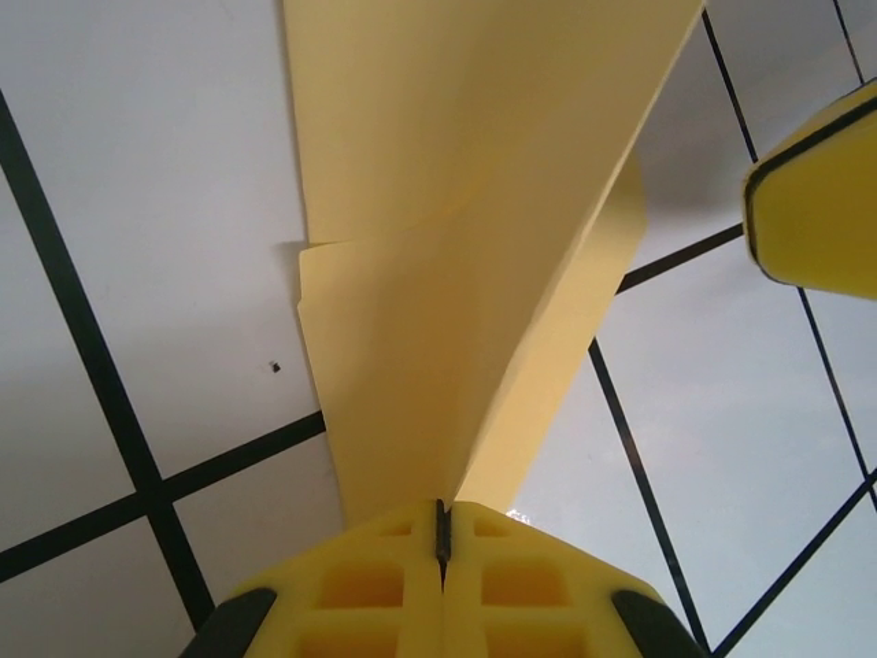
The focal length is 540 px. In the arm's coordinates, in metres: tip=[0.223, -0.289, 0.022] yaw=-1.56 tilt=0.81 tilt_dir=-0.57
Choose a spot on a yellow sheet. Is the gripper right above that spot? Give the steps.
Yellow sheet: at (470, 126)
Spot straight below the gripper: (406, 518)
Gap right in the picture: about 0.007 m
Gap up in the picture: about 0.079 m
Picture right, in the arm's axes = (cos(yaw), sin(yaw)) = (cos(-1.56), sin(-1.56)) = (0.011, -1.000)
Picture up, in the arm's axes = (-sin(yaw), cos(yaw)) = (1.000, 0.011)
Move = gap right * picture right + gap up * picture up = 0.007 * (0.011, -1.000) + 0.079 * (1.000, 0.011) = (0.079, -0.006) m
Target = tip + move = (0.223, -0.289) + (0.079, -0.006) = (0.302, -0.295) m
Distance to move = sqrt(0.079^2 + (-0.006)^2) = 0.079 m
Lined up (within 0.02 m)? 0.079 >= 0.02, so no
